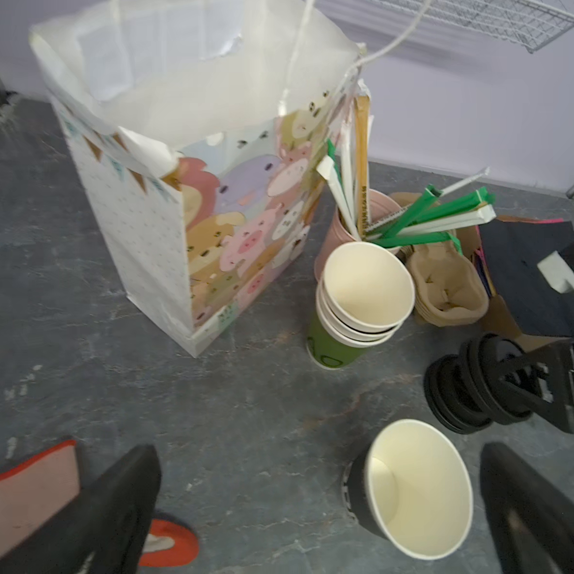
(1) What's the lateral misalignment of the gift bag located at (201, 114) relative to the jaws? Measure in millimetres.
Solution: Left 107mm.
(2) Camera-to-gift bag located at (201, 114) range? Measure in millimetres.
Solution: Around 320mm.
(3) How far is the cup located at (407, 492) from my fingertips? Measure in millimetres.
Solution: Around 295mm.
